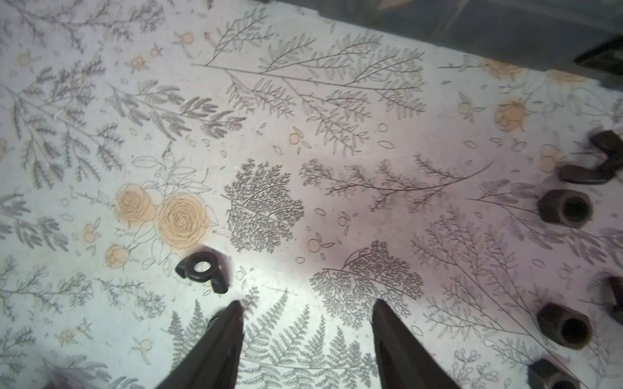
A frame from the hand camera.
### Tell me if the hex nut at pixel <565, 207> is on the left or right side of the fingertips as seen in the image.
right

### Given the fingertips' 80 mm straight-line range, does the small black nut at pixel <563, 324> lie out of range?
yes

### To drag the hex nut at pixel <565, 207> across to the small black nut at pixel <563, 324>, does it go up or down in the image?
down

